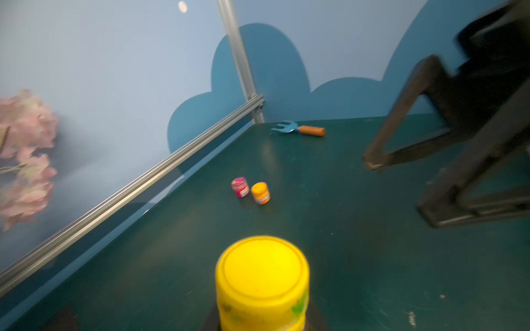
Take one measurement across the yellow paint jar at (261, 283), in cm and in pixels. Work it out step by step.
Physical span: about 3.2 cm
Edge pixels: (216, 283), (308, 283)
Apparent span = 308 - 216 = 92 px
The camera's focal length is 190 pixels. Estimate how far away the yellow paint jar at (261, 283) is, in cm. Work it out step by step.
Depth = focal length * physical span / apparent span = 190 * 3.2 / 92 = 6.6 cm
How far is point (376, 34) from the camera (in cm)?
44.9
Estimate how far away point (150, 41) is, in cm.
45.8
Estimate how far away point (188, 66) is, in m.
0.54
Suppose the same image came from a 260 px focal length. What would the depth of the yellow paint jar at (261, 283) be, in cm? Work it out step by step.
Depth = focal length * physical span / apparent span = 260 * 3.2 / 92 = 9.0 cm
